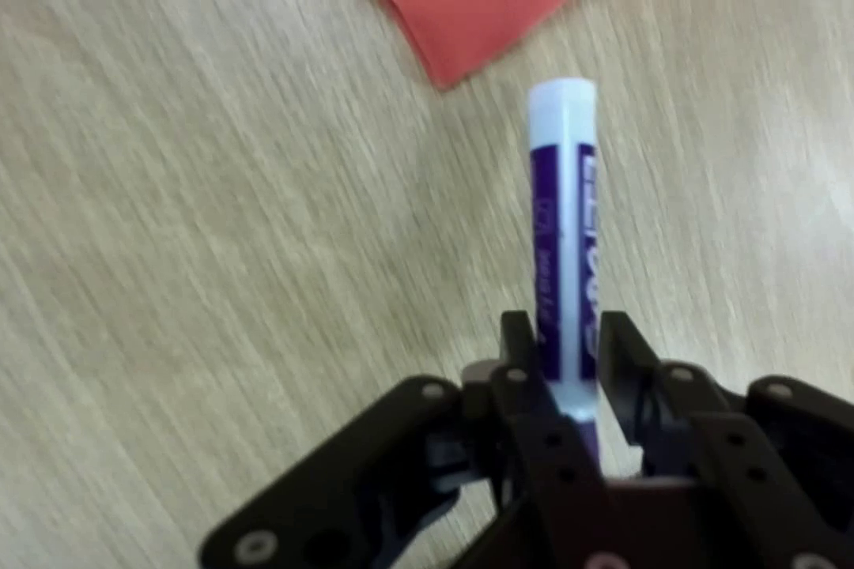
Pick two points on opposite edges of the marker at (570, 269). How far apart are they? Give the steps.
Physical span: about 1.6 cm
Edges: (535, 271), (597, 269)
Span in the image = sqrt((597 - 535)^2 + (271 - 269)^2) = 62 px
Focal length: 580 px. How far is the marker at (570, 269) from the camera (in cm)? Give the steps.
Distance from the camera = focal length * physical span / span in the image = 580 * 1.6 / 62 = 15.0 cm
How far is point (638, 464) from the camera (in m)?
0.22
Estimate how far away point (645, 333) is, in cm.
19.9
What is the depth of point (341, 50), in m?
0.16
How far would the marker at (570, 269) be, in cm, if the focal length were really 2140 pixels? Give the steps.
Distance from the camera = focal length * physical span / span in the image = 2140 * 1.6 / 62 = 55.2 cm
